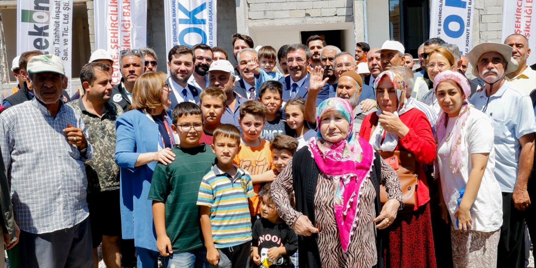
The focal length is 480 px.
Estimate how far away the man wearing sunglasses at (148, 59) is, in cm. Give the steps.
Endpoints: (146, 47), (153, 71)
Physical span ≈ 29.9 cm
Span in pixels = √((153 - 146)² + (71 - 47)²) = 25 px
Depth = focal length × physical span / span in pixels = 480 × 29.9 / 25 = 574.1 cm
